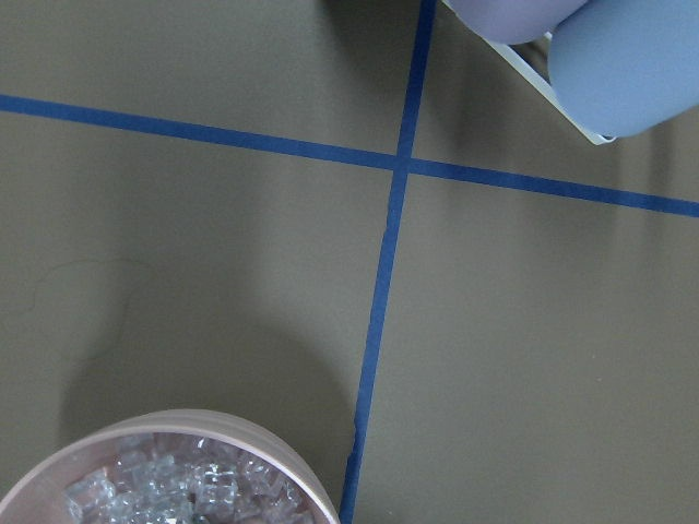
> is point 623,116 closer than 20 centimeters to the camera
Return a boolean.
False
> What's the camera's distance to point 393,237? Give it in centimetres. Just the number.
34.1
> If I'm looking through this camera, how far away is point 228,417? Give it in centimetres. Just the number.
29.1
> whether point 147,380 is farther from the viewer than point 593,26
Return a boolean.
True
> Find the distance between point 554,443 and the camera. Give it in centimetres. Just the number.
36.3
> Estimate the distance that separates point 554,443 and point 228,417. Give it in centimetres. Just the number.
23.2
